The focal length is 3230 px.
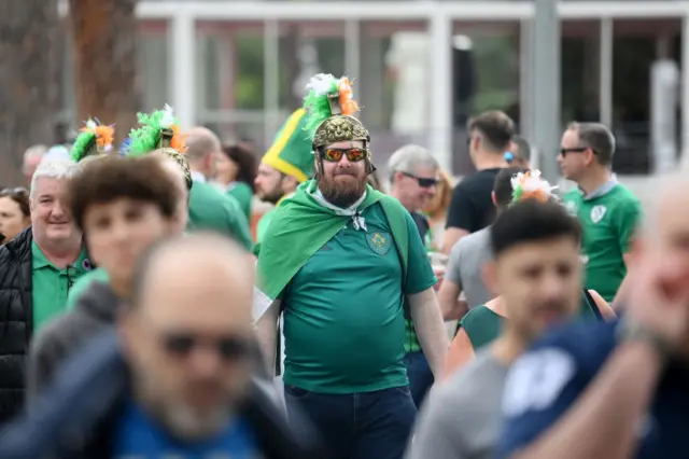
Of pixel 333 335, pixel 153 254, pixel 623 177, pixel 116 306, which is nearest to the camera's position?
pixel 153 254

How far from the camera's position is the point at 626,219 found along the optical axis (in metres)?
18.8

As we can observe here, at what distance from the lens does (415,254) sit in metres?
14.4

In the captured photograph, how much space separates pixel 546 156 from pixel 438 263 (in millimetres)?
5363

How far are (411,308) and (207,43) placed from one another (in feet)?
174

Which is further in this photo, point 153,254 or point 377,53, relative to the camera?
point 377,53

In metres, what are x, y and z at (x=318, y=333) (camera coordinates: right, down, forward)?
(-0.11, 0.45, 13.91)

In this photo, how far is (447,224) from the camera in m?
19.7

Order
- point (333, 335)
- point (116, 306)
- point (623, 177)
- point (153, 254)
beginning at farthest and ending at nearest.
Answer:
point (623, 177)
point (333, 335)
point (116, 306)
point (153, 254)

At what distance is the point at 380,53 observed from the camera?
66.6 metres

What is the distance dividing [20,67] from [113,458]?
2974 cm

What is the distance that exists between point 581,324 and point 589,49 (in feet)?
201

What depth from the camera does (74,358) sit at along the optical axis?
6684mm

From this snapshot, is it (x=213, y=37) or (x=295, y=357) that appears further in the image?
(x=213, y=37)

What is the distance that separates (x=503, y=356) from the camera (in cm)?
713

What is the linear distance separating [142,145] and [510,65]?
51.8 meters

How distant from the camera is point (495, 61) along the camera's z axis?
65.7 metres

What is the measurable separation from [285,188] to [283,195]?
0.72 meters

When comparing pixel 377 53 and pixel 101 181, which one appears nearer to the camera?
pixel 101 181

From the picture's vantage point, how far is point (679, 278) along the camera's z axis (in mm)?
5371

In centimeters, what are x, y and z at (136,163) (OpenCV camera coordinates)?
(-50, -16, 768)

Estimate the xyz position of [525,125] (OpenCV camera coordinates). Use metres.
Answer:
(3.53, -2.02, 62.94)

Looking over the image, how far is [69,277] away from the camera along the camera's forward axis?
1286 cm
